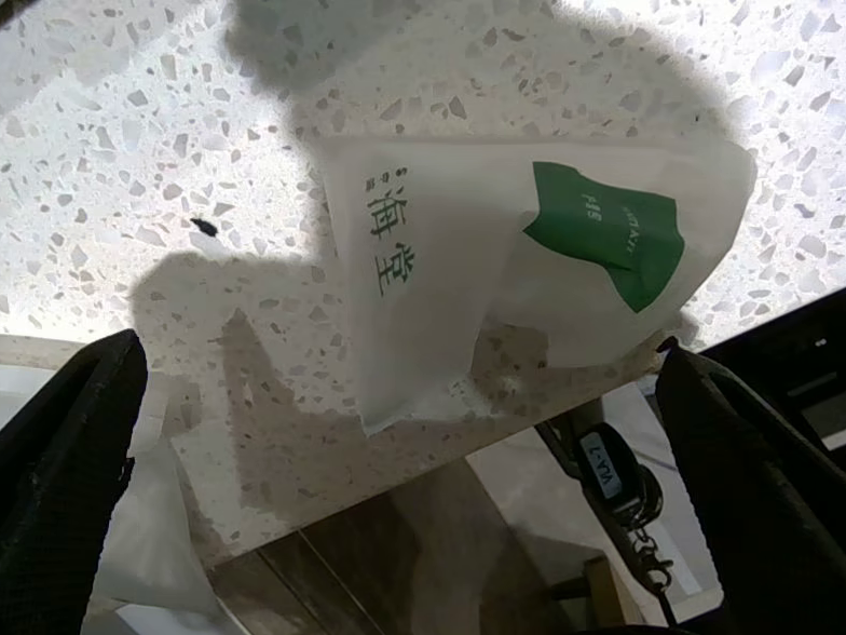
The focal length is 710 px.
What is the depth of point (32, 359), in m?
0.190
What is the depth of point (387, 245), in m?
0.130
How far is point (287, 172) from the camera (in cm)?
15.8
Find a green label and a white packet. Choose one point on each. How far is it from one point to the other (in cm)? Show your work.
Green label: pixel (605, 225), depth ~ 11.7 cm
White packet: pixel (557, 235), depth ~ 11.7 cm
Offset across the image ~ 0.8 cm
Depth offset = 11.7 - 11.7 = 0.0 cm
Total distance = sqrt(offset across the image**2 + depth offset**2) = sqrt(0.8**2 + 0.0**2) = 0.8 cm
